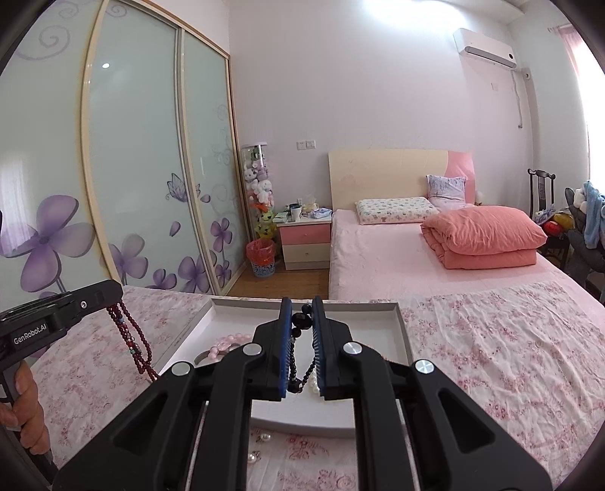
[request] The surface at (281, 239) and the surface at (270, 267): distance (m)? Use a full sentence.
[reply] The straight-line distance between the surface at (281, 239) and the surface at (270, 267) is 0.27 meters.
[request] Can you tell how far the surface at (270, 267) is from the camera (m)? Use a full sentence.
[reply] Looking through the camera, the surface at (270, 267) is about 2.07 meters away.
[request] Determine whether the surface at (248, 111) is located at a distance greater than 4.7 meters from the camera. (Y/N)
[reply] N.
[request] So how much further back is the surface at (247, 260) than the surface at (177, 222), then (m)? Use a full sentence.
[reply] The front-to-back separation from the surface at (177, 222) back to the surface at (247, 260) is 1.00 meters.
